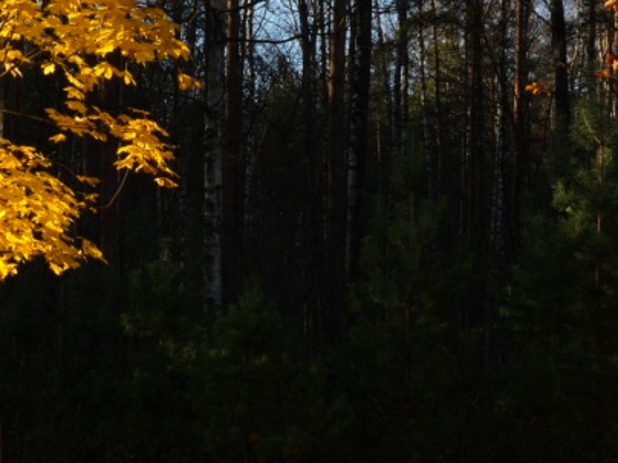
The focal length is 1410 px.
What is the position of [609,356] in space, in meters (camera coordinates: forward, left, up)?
(14.42, -3.05, -1.28)

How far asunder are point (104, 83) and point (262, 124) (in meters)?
14.8

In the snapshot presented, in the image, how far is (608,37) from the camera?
25.7 meters

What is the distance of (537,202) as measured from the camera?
18401 mm

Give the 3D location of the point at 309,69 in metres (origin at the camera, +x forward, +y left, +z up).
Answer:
(28.51, -0.01, 3.27)

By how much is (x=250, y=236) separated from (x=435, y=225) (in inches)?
786

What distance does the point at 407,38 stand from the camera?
32873 millimetres

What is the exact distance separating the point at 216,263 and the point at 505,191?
12226mm

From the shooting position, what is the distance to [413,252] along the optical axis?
49.0 feet

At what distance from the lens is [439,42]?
3699 centimetres

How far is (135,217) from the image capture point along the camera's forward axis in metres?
19.6

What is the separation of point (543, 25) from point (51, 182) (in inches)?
888

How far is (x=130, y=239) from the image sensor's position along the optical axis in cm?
1892

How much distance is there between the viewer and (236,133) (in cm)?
2081

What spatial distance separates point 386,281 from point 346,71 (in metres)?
13.0

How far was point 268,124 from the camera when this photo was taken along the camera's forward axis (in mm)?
30670

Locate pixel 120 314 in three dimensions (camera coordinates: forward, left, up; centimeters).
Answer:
(1529, 207, -90)

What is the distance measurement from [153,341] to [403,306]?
8.77ft
